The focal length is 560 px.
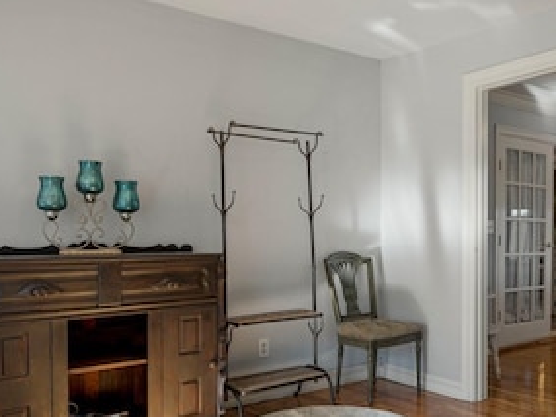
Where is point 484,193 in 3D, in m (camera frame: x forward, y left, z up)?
(3.66, -1.42, 0.10)

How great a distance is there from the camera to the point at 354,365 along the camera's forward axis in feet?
14.1

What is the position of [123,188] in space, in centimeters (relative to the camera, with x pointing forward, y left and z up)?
(334, 80, 11)

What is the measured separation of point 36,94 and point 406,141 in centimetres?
242

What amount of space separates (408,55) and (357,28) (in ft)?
2.14

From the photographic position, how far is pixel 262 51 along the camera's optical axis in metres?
4.03

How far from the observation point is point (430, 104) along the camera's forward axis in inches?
160

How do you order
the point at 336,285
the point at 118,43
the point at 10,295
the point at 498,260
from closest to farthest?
the point at 10,295 → the point at 118,43 → the point at 336,285 → the point at 498,260

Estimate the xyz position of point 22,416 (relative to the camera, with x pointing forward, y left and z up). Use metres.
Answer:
(2.84, 1.13, -0.96)

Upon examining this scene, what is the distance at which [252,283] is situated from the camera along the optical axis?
395 cm

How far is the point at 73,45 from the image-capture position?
136 inches

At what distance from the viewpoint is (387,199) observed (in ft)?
14.5

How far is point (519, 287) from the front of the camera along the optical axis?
17.7 ft

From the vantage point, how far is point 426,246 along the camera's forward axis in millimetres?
4049

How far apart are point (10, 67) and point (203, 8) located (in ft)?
3.66

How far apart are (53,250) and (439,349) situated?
2.54 m

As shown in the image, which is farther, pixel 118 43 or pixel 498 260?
pixel 498 260

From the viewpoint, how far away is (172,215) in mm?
3701

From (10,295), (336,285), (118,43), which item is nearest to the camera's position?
(10,295)

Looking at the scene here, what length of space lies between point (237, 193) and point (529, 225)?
329 centimetres

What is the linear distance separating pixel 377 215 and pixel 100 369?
2.32 meters

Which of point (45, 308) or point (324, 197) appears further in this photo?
point (324, 197)

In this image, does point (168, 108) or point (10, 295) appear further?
point (168, 108)
